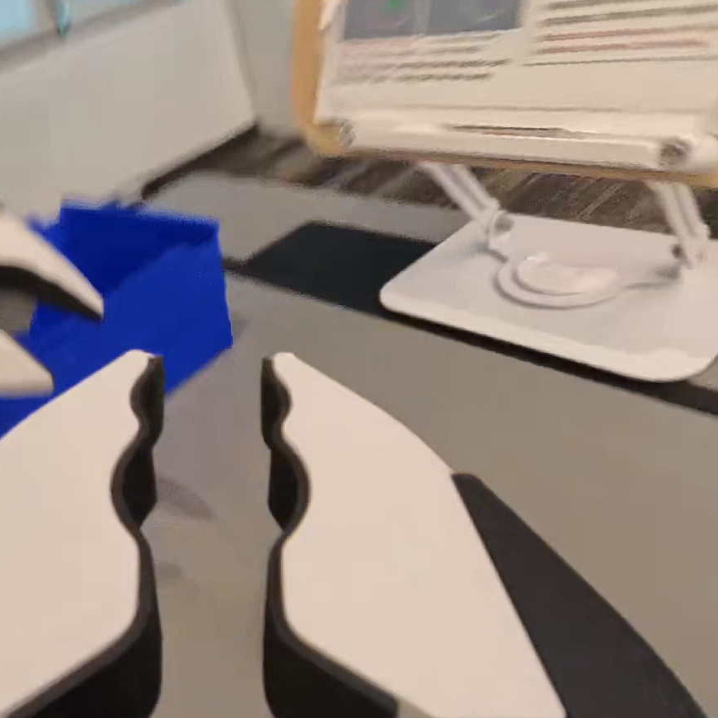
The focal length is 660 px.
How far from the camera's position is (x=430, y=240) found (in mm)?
621

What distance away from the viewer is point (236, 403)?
0.458 metres

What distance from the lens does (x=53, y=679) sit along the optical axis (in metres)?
0.060

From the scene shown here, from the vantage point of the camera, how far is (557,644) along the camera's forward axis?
0.076 metres

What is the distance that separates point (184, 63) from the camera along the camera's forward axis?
10.778 feet

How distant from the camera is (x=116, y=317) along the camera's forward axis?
1.347ft

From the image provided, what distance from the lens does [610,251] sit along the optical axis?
542 mm

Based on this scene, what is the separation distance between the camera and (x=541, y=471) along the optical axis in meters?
0.378

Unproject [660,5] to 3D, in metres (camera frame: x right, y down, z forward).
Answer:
(0.128, -0.157, 0.346)

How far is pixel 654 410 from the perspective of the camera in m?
0.409
